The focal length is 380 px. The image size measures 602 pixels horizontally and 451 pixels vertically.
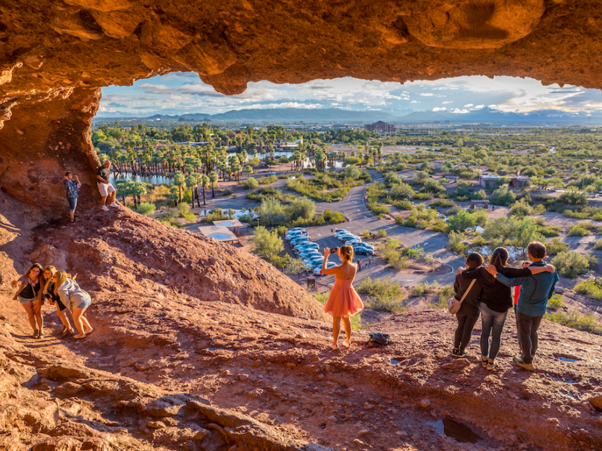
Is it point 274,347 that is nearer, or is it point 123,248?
point 274,347

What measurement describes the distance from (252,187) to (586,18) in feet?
207

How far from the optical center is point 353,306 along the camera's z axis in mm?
5276

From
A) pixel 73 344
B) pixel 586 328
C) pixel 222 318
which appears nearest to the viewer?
pixel 73 344

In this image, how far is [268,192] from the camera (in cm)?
6057

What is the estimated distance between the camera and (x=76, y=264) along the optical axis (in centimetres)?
794

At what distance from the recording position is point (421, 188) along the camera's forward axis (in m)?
65.6

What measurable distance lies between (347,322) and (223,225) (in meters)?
35.8

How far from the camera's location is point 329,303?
211 inches

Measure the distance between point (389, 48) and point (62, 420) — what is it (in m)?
4.77

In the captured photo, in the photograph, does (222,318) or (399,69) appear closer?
(399,69)

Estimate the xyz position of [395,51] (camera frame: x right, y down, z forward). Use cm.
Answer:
(108, -198, 428)

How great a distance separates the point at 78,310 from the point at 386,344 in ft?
15.2

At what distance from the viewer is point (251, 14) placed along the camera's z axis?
3.78 metres

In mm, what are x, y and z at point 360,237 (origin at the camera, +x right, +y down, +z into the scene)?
(6467, 1344, 40826)

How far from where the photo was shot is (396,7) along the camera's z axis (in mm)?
3259

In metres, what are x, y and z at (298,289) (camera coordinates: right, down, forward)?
(-0.08, 1.87, 11.09)

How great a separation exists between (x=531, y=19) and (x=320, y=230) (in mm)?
40566

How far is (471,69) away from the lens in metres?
4.70

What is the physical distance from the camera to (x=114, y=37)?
4.17m

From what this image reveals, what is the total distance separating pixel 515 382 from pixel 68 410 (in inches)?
188

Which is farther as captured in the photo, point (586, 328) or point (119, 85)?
point (586, 328)

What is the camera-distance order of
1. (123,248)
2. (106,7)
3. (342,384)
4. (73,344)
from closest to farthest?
(106,7) < (342,384) < (73,344) < (123,248)
